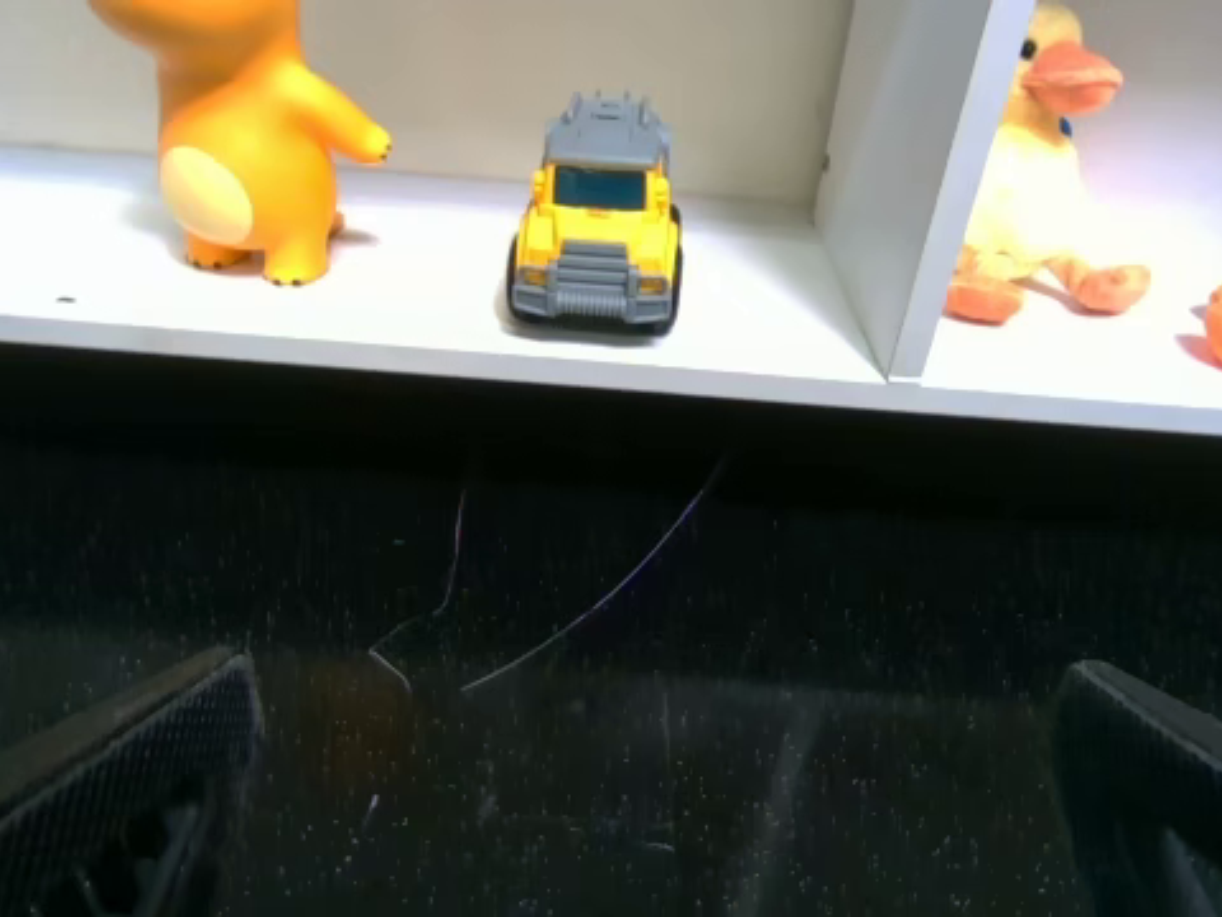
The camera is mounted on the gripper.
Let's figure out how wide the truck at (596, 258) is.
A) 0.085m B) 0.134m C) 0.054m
C
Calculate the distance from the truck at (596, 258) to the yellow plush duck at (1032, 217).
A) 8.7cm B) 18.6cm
B
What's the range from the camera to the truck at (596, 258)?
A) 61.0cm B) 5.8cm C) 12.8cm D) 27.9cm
D
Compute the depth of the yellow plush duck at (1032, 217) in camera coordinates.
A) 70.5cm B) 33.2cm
B
